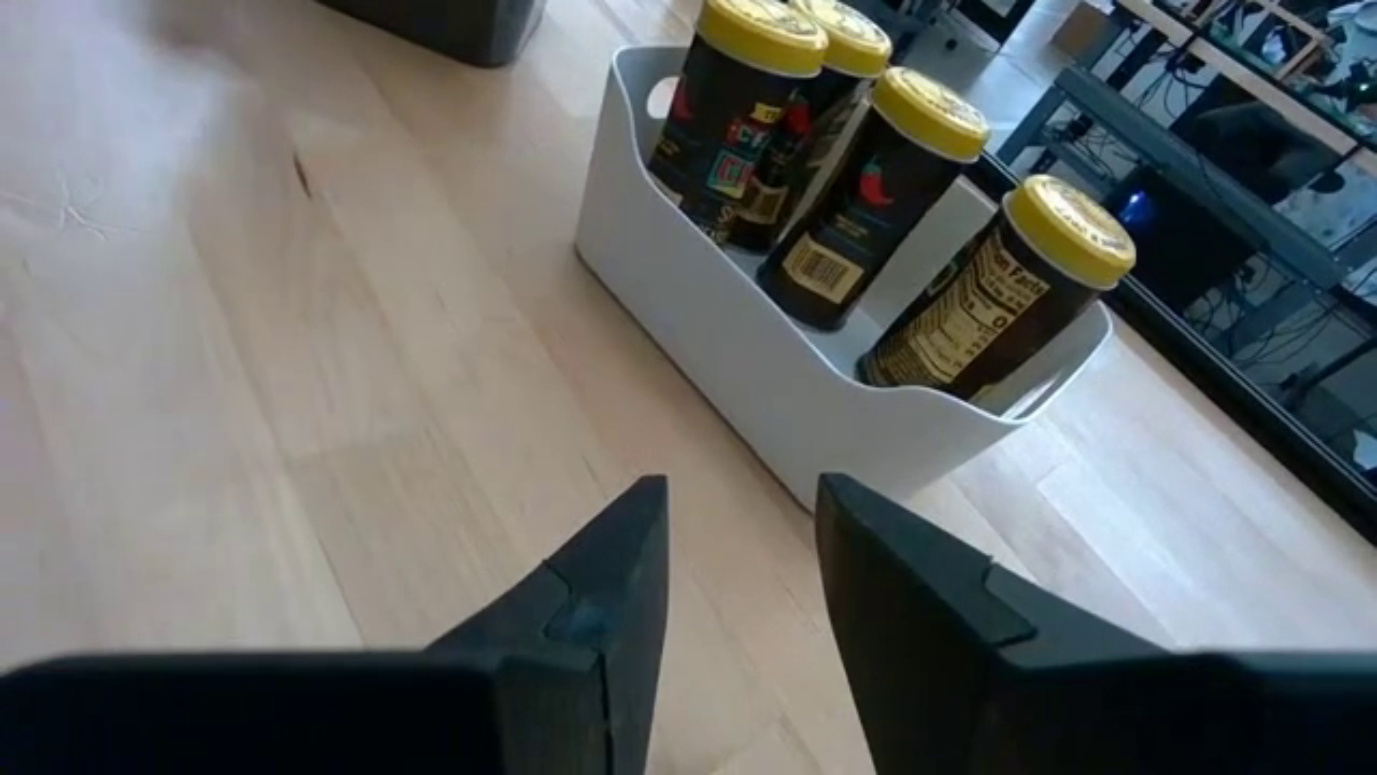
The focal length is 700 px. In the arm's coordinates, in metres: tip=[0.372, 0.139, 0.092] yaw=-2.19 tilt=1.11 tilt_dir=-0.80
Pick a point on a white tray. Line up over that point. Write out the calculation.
White tray: at (820, 423)
Going straight down, the gripper lands at: (591, 711)
Offset right in the picture ≈ 0.063 m
Offset up in the picture ≈ 0.089 m
Picture right, in the arm's axes = (cos(yaw), sin(yaw)) = (cos(-2.19), sin(-2.19)) = (-0.580, -0.814)
Picture up, in the arm's axes = (-sin(yaw), cos(yaw)) = (0.814, -0.580)
Move = offset right × picture right + offset up × picture up = 0.063 × (-0.580, -0.814) + 0.089 × (0.814, -0.580) = (0.036, -0.103) m
Goal = tip + move = (0.372, 0.139) + (0.036, -0.103) = (0.408, 0.036) m
Distance to move = √(0.036² + (-0.103)²) = 0.109 m
Lined up before moving (within 0.02 m)? 0.109 ≥ 0.02, so no
